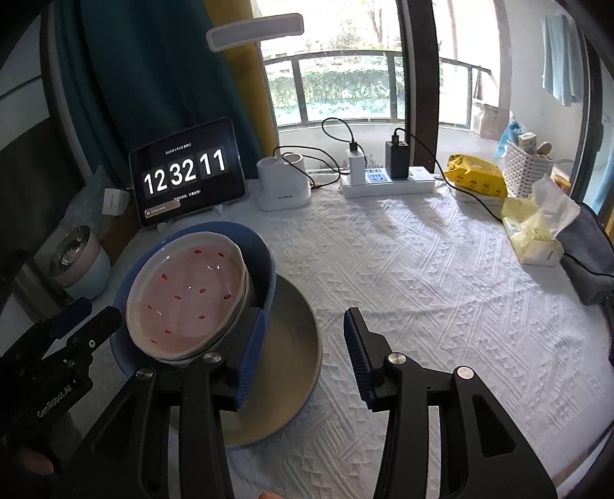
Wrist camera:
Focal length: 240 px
In terms of distance from the camera, does the spot at pixel [437, 249] exceed the spot at pixel [443, 326]? Write 1 for yes and 0 for no. 1
Please give distance of the spot at pixel [468, 80] from the spot at pixel [443, 326]. Measure in centimetres. Approximately 232.2 cm
what's the real distance the spot at pixel [106, 213] to the spot at pixel [172, 179]
Measure in centimetres. Approximately 15.7 cm
I'd like to know which is nearer the camera: the spot at pixel [172, 179] or the spot at pixel [361, 66]. The spot at pixel [172, 179]
Am I right that the spot at pixel [106, 213] is closer to the camera than the spot at pixel [401, 268], or not? Write 1 for yes and 0 for no. 0
How far from the camera would you say the spot at pixel [468, 80] is? Measure in centimetres. Approximately 128.7 cm
